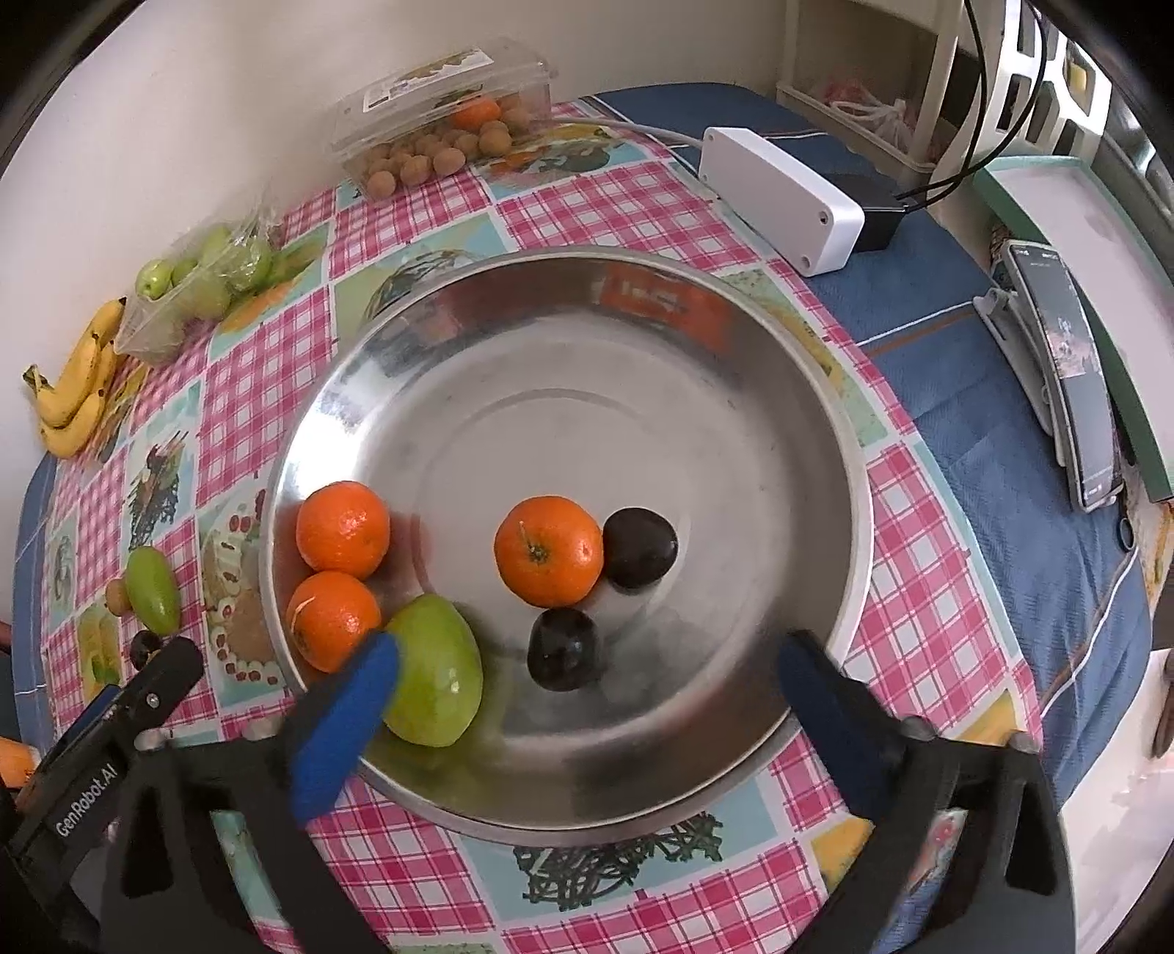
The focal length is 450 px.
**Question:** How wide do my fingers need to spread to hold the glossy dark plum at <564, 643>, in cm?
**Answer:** about 2.1 cm

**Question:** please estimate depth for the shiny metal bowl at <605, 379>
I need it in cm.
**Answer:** about 18.9 cm

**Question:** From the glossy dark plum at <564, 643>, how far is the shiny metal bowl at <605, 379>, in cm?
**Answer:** about 11.3 cm

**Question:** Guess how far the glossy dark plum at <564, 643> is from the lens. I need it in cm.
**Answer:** about 13.2 cm

